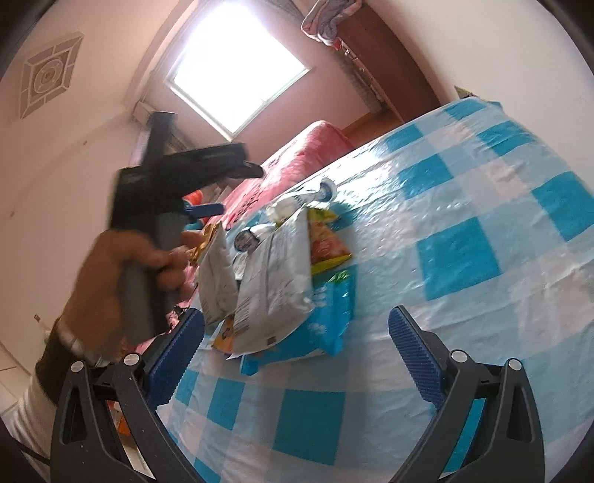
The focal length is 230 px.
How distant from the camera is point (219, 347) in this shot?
0.242 m

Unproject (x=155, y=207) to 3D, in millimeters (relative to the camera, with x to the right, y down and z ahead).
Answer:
(-116, -31, 158)

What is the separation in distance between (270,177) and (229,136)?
2095 millimetres

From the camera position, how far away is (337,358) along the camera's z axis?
152 mm

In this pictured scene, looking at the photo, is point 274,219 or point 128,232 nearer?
point 128,232

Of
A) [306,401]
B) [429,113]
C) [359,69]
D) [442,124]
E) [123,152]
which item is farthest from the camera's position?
[123,152]

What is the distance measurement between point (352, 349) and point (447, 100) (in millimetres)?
1422

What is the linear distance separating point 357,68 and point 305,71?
0.571 meters

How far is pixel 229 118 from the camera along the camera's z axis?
2.627 metres

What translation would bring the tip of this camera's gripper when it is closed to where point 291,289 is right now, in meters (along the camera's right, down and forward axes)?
(-0.005, -0.007, 0.022)

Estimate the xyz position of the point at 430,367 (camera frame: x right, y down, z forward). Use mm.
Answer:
(47, 44, 64)

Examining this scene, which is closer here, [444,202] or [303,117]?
[444,202]

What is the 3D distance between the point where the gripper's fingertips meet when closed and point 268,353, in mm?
61

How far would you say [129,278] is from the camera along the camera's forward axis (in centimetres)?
13.3

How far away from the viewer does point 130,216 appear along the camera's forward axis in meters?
0.144

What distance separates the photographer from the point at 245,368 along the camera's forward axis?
16.9 cm

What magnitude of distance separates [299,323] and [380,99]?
255.2 cm

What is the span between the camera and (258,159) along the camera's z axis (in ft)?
9.362

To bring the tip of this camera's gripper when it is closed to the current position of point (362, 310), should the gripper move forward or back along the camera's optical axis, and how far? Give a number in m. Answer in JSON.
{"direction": "forward", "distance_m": 0.037}

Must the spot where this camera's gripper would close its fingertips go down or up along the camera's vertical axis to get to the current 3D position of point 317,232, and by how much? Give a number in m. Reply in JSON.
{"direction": "up", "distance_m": 0.049}

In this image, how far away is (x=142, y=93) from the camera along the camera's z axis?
215.6 centimetres

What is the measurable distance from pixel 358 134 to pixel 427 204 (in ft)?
7.468

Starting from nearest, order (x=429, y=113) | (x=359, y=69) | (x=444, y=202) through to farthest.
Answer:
(x=444, y=202) < (x=429, y=113) < (x=359, y=69)

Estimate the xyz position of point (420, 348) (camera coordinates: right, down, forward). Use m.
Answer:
(0.047, 0.040, 0.073)

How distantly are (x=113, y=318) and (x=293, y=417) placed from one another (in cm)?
14.8

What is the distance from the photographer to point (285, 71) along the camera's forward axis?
2.074 m

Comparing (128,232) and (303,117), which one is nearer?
(128,232)
